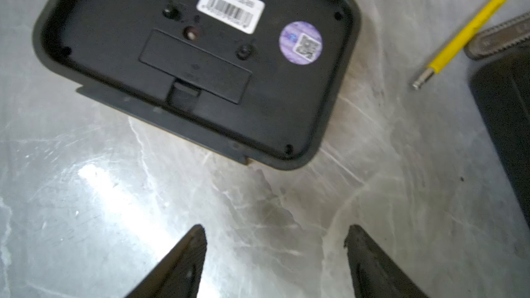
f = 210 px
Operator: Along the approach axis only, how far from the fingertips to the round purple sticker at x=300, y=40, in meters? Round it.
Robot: 0.06 m ahead.
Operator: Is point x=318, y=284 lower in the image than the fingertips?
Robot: Yes.
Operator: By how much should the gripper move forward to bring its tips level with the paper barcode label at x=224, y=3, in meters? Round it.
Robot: Around 0.06 m forward.
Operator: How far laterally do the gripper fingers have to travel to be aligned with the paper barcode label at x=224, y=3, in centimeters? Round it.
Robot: Roughly 3 cm to the left.
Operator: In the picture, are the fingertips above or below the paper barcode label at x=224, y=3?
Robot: The fingertips appear below the paper barcode label at x=224, y=3 in the picture.
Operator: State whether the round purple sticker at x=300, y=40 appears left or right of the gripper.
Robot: From what I can see, right.
